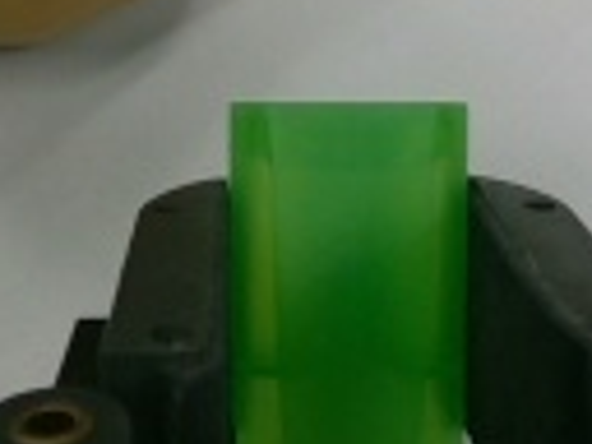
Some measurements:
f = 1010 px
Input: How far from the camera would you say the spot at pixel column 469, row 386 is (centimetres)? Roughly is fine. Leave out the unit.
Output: 10
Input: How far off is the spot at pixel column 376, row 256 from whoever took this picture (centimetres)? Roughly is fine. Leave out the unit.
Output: 9
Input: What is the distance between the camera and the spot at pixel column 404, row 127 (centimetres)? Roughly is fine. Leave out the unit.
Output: 9
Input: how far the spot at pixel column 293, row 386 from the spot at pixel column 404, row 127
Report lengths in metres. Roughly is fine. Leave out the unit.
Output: 0.03
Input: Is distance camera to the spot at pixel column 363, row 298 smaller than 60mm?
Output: no
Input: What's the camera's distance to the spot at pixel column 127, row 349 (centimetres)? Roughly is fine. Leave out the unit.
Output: 7
